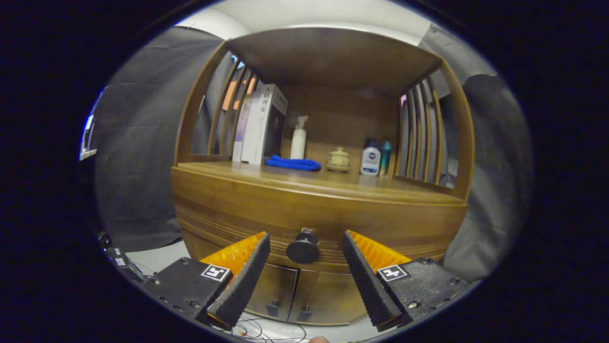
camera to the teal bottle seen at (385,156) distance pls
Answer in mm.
487 mm.
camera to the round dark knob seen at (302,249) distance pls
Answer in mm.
148 mm.
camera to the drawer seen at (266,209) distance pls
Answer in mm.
189 mm.
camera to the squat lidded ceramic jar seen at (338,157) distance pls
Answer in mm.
446 mm.
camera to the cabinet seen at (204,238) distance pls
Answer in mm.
209 mm.
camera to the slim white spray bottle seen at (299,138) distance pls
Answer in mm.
481 mm.
